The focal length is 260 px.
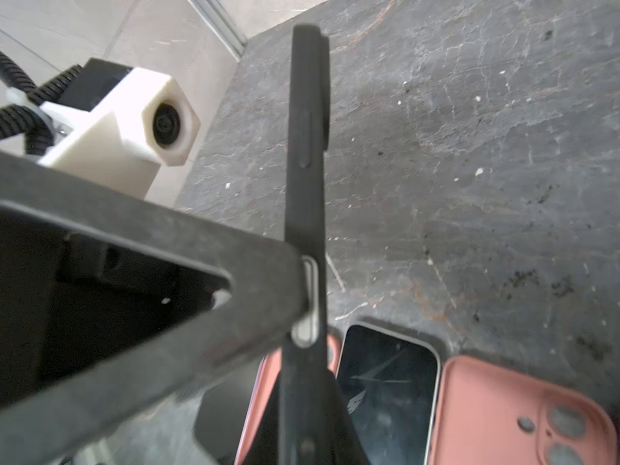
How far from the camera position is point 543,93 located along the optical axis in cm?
20.5

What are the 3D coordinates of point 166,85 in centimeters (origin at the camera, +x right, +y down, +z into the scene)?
(-6.5, -6.3, 11.7)

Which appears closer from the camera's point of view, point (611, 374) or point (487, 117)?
point (611, 374)

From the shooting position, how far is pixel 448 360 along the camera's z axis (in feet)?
0.573

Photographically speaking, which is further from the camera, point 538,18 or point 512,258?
point 538,18

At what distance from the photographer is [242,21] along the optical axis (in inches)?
22.37

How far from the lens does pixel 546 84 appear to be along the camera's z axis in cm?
20.6

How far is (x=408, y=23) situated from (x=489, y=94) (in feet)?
0.498

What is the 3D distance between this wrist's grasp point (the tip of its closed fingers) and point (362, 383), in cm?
12.5

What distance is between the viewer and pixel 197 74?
1.876 feet

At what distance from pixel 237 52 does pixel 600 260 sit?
0.706 metres

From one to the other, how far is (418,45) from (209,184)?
35.2 centimetres

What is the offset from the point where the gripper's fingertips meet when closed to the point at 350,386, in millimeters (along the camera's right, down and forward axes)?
(33, 61, 107)

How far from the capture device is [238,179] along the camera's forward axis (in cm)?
39.8

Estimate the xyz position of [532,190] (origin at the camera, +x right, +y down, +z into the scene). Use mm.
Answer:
(157, -28, 187)

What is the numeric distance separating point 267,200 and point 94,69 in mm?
235

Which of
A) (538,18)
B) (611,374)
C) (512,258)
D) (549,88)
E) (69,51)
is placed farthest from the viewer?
(69,51)

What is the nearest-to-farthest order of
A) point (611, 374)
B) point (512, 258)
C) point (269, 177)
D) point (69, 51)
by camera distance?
point (611, 374) → point (512, 258) → point (269, 177) → point (69, 51)

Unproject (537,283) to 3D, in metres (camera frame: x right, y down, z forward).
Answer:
(0.145, 0.030, 0.169)

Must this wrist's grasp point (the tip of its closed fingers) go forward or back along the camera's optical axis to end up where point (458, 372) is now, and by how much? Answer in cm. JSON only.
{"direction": "forward", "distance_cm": 7.7}

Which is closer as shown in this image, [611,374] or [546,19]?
[611,374]

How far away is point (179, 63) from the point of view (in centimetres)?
54.0

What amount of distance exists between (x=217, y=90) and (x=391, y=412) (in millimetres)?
666

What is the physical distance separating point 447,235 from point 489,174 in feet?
0.179

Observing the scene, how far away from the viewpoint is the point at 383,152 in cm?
26.8

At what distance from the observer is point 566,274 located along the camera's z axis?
0.163m

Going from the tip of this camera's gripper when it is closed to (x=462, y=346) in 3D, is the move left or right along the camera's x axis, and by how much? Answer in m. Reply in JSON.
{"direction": "right", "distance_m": 0.106}
